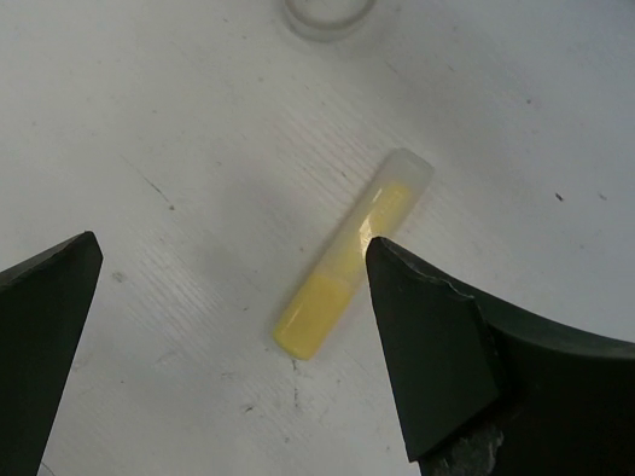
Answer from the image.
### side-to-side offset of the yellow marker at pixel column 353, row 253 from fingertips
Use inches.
2.2 in right

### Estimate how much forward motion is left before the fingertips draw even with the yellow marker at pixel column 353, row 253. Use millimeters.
44 mm

